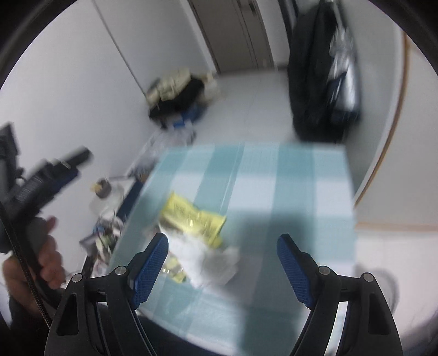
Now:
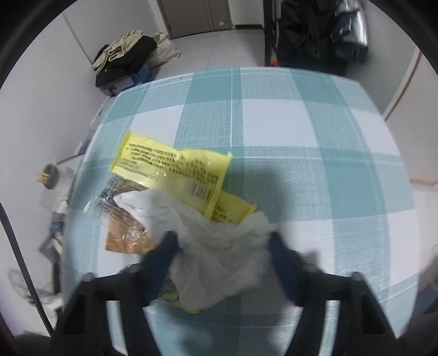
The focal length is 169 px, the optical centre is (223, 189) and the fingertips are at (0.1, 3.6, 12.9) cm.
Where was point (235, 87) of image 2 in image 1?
[236, 163]
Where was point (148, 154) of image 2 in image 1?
[183, 210]
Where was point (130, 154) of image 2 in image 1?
[173, 208]
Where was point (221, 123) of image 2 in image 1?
[220, 192]
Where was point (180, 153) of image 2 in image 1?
[199, 212]
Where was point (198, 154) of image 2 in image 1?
[208, 214]
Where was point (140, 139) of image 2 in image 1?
[179, 200]
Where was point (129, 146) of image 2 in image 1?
[173, 203]
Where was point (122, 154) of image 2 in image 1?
[169, 205]
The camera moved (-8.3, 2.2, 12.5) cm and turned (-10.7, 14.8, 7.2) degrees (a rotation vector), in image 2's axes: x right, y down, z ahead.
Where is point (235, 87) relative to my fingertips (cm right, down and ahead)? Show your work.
Match in image 1: (236, 163)
Lens distortion: large, but it mostly cancels out here
Without the rotation = (236, 163) rotated by (10.7, -14.8, -7.2) degrees = (186, 130)
Parallax in x = 186 - 235 = -49 px
Pixels from centre = 186 - 223 = -37 px
Depth = (focal length × move right - pixels from centre × move ahead) / parallax = (169 × (-8.3) - (-37) × 12.5) / (-49) = (-1402.7 - (-462.5)) / (-49) = -940.2 / (-49) = 19.2 cm
Right of the camera ≈ 1.6 cm
Down from the camera ≈ -13.4 cm
Offset = (right, down, depth) - fingertips = (1.6, -13.4, 19.2) - (0.1, 3.6, 12.9) = (1.5, -17.0, 6.3) cm
Between the fingers? no
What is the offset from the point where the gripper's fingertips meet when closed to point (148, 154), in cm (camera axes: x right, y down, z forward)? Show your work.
Match in image 1: (183, 210)
Lens distortion: too large to triangulate
Depth ≈ 14.0 cm
Right of the camera ≈ -6.8 cm
Down from the camera ≈ -3.2 cm
Offset = (right, down, depth) - fingertips = (-6.8, -3.2, 14.0) - (0.1, 3.6, 12.9) = (-6.9, -6.8, 1.1) cm
Between the fingers? no
